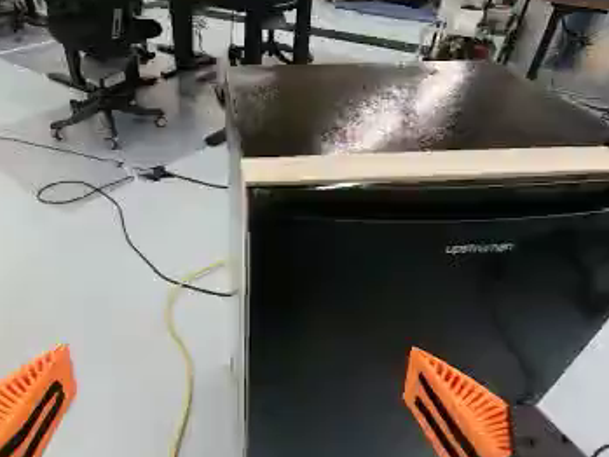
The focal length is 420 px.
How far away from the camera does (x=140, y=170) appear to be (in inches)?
79.24

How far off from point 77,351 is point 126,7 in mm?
1519

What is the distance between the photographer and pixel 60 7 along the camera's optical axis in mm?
1855

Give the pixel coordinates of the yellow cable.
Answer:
[182,426]

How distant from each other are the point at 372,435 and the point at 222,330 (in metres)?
0.679

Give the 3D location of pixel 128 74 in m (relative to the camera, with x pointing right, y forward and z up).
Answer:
(-1.198, 2.790, 1.044)

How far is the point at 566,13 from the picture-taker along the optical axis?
110.06 inches

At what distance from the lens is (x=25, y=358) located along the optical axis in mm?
1059

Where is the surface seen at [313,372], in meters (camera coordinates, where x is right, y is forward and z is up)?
(0.010, 0.531, -0.187)

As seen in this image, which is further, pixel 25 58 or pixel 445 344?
pixel 25 58

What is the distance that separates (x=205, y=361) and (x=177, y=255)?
505 mm

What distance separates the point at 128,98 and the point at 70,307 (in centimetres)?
186.4

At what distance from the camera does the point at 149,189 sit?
1880 millimetres

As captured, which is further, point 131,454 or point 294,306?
point 131,454

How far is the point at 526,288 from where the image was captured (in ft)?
1.653

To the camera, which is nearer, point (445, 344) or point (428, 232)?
point (428, 232)

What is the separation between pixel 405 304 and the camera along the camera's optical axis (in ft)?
1.587

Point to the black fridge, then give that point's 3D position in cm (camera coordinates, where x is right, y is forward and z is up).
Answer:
(348,356), at (5.3, 52.5, -16.2)

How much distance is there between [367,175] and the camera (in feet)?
1.402

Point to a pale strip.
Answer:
(433, 168)
